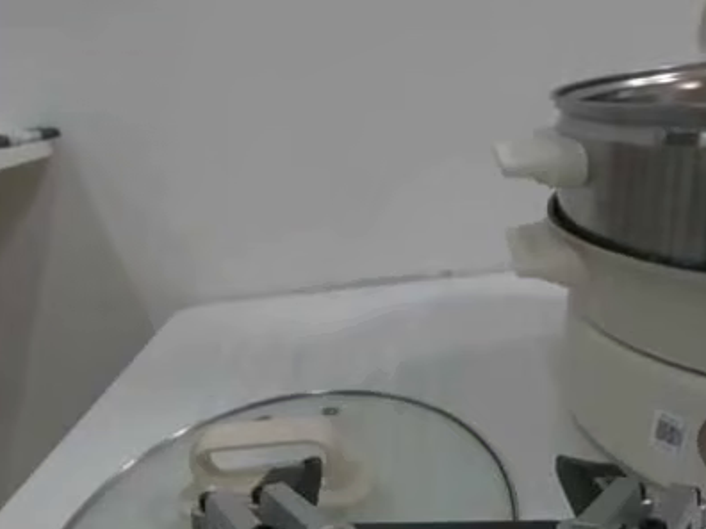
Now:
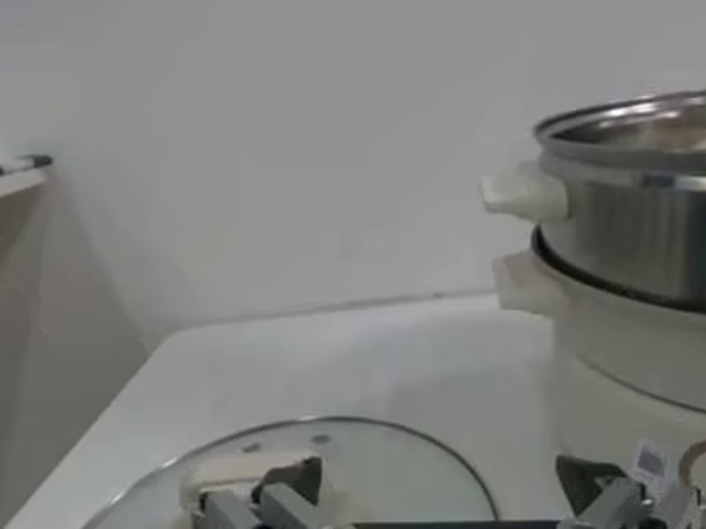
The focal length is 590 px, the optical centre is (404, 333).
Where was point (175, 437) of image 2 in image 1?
[183, 409]
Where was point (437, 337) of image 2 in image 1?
[447, 314]
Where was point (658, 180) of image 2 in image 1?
[682, 138]
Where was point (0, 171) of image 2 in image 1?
[7, 142]
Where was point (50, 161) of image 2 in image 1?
[58, 133]
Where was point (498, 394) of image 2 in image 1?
[509, 369]
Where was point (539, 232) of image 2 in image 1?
[556, 202]
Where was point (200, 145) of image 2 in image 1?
[209, 117]
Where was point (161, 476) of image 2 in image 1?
[171, 445]
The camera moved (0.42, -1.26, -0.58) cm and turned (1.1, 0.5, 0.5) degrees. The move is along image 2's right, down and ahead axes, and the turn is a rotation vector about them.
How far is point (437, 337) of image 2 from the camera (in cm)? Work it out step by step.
Same point in image 1: (447, 314)
Lens distortion: small
Without the rotation = (447, 314) rotated by (-1.1, -0.5, -0.5) degrees = (442, 325)
Shift in y = 325 - 337 = -12 px
Pixels from centre = 325 - 333 = -8 px
Depth = (focal length * move down - pixels from centre * move ahead) / shift = (590 * (-1.26) - (-8) * (-0.58)) / (-12) = (-743.4 - 4.64) / (-12) = -748.04 / (-12) = 62.3 cm
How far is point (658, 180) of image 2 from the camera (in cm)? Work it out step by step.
Same point in image 1: (682, 138)
Lens distortion: small
Without the rotation = (682, 138) rotated by (-1.1, -0.5, -0.5) degrees = (672, 149)
Shift in y = 149 - 180 = -31 px
Pixels from centre = 149 - 333 = -184 px
Depth = (focal length * move down - pixels from centre * move ahead) / shift = (590 * (-1.26) - (-184) * (-0.58)) / (-31) = (-743.4 - 106.72) / (-31) = -850.12 / (-31) = 27.4 cm
